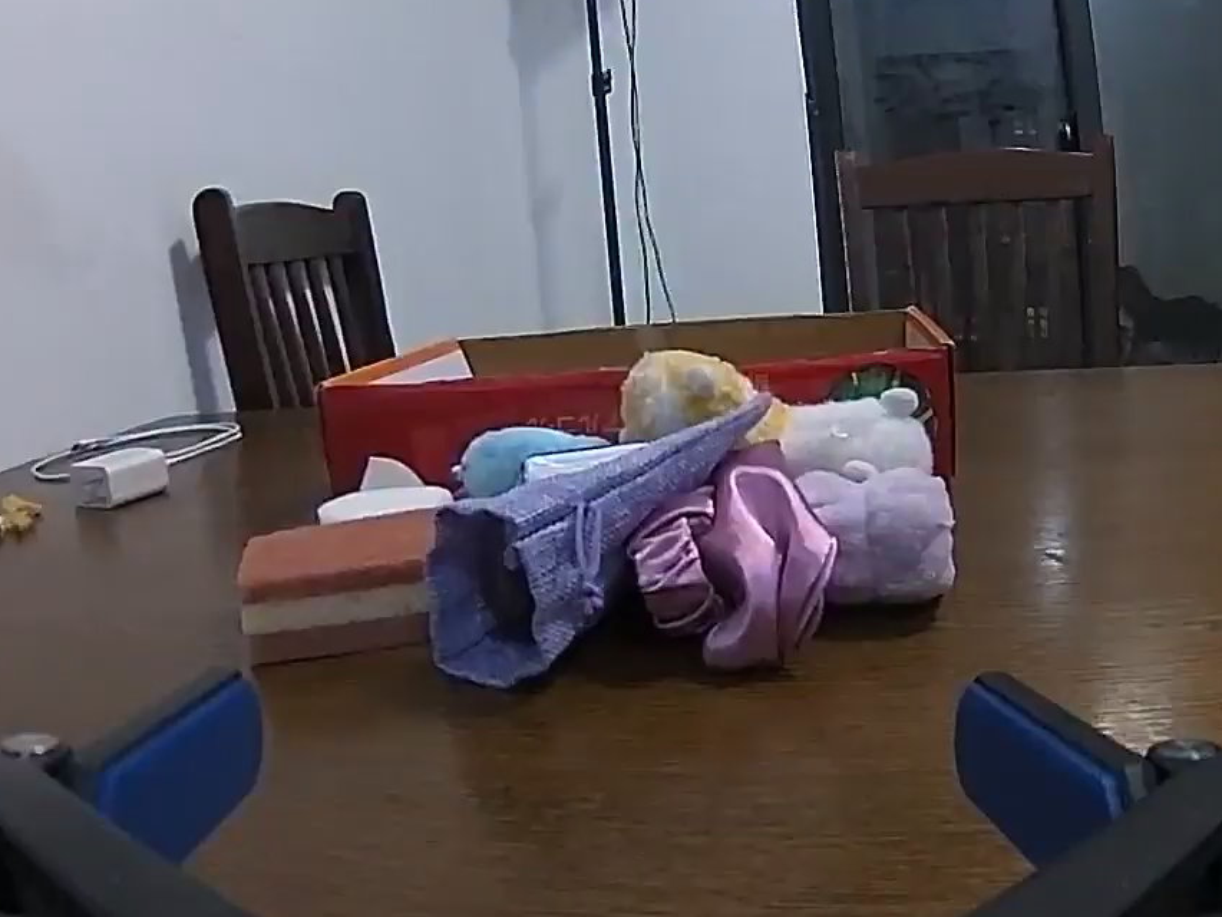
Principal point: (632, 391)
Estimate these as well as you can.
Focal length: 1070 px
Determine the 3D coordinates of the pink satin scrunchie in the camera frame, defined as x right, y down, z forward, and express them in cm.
[3.7, 4.0, 32.1]
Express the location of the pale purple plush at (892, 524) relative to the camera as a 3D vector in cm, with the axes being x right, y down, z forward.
[9.1, 3.0, 33.7]
